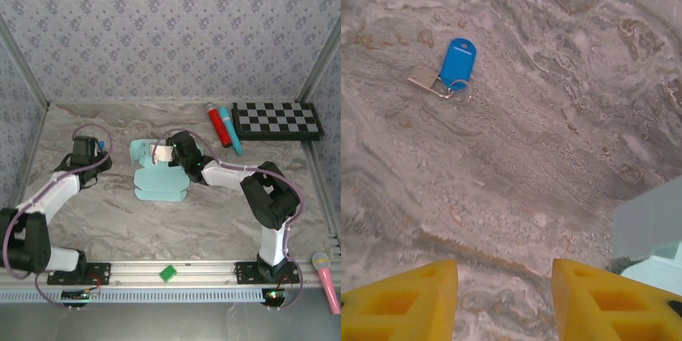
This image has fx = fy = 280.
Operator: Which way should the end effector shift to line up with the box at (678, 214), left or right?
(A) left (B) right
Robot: B
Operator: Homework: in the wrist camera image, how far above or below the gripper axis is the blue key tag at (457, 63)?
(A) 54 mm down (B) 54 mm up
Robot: B
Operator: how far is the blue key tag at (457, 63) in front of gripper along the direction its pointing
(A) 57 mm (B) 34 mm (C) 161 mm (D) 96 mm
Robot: C
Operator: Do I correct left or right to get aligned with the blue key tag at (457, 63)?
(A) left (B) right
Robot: A
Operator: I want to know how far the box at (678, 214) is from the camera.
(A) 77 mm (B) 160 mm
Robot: B
